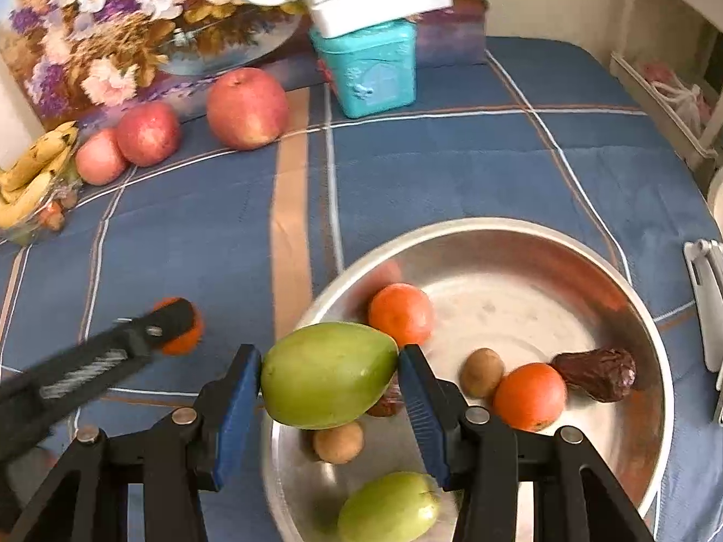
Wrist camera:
Which way should the camera turn, left or right, for the dark date to leave the frame before whatever is at the centre of the current view does?
Answer:
Left.
Consider two statements: the dark date is to the right of the green mango, and the dark date is to the left of the green mango. Which statement holds, the first claim or the second claim?
Answer:
The first claim.
If you index the photo as a matrix with rows counted from the top, does the dark date sit in an earlier row than the green fruit seen at (388, 511)?
Answer:
Yes.
